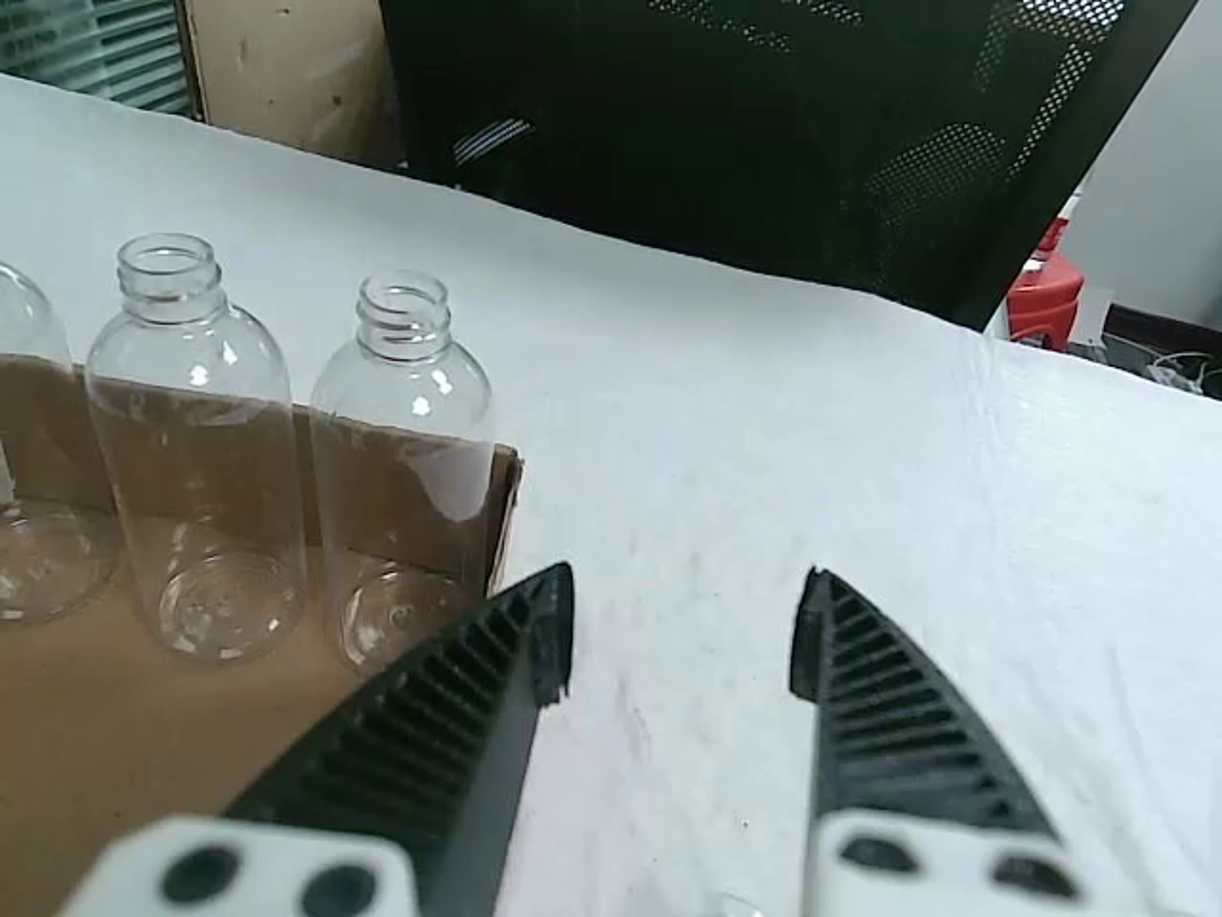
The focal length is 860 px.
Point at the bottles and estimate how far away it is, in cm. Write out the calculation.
Location: (197, 440)
Opposite edges: (107, 464), (290, 428)
Size in pixels = √((290 - 107)² + (464 - 428)²) = 187 px
Actual size ≈ 4.1 cm
Depth = focal length × actual size / size in pixels = 860 × 4.1 / 187 = 18.9 cm
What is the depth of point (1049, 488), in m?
0.350
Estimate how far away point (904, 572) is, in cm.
30.0
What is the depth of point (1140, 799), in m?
0.246
